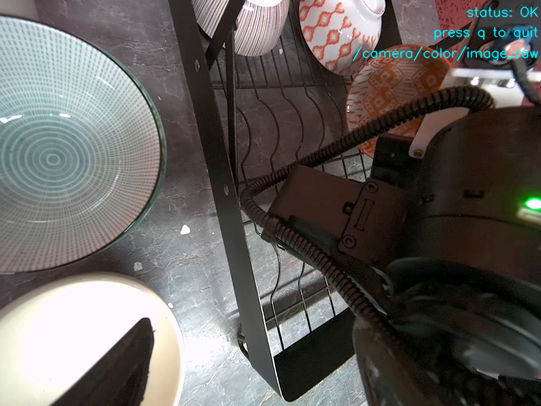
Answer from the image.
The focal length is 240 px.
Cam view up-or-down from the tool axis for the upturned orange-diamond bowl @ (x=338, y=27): up
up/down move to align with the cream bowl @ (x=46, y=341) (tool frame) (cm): down: 8
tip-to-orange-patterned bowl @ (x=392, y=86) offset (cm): right: 16, up: 7, forward: 23
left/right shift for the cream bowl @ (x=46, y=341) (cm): left: 15
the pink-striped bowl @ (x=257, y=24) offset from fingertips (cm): right: 1, up: 12, forward: 22
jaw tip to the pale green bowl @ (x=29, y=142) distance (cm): 17
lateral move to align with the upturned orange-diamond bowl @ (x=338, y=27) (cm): right: 10
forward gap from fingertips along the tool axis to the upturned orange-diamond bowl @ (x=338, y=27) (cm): 25
